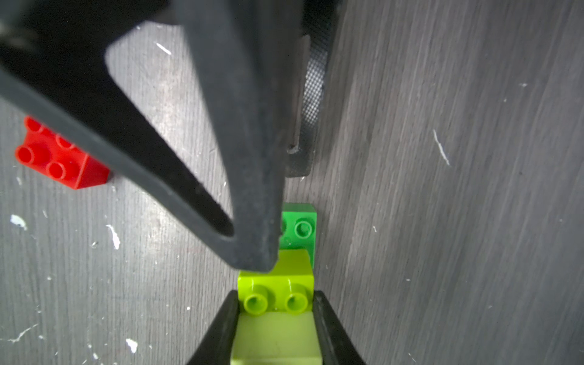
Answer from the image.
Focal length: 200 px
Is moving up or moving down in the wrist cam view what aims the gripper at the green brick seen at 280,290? Up
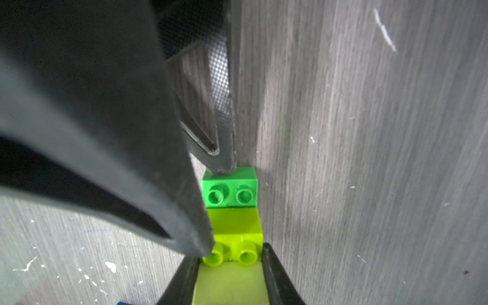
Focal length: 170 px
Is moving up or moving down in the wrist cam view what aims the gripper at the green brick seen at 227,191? Up
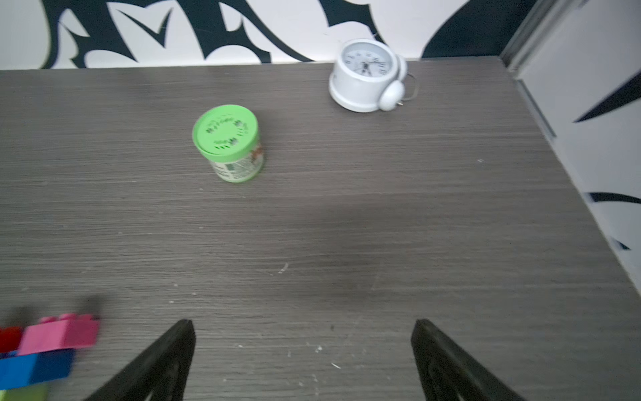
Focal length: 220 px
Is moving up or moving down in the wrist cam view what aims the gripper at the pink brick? Down
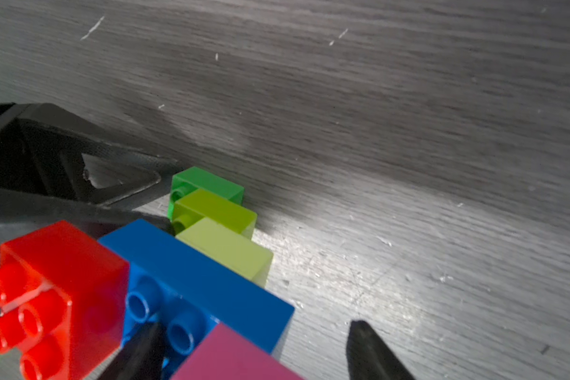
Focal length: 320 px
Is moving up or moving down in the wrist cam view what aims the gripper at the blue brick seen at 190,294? Up
